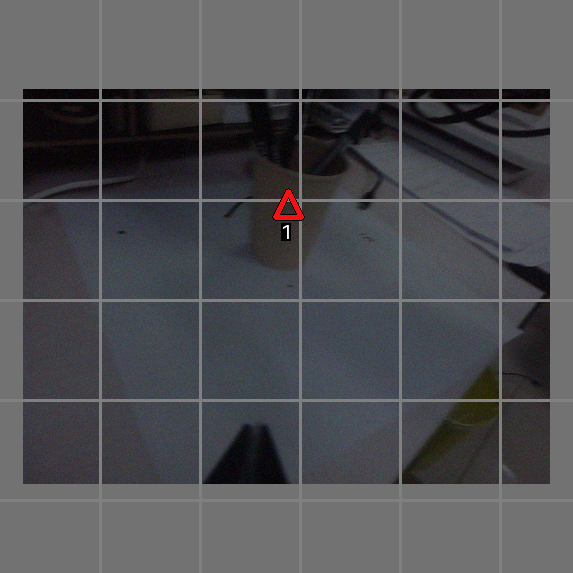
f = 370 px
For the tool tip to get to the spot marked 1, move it 4 mm to the right, 1 mm up and 202 mm forward.
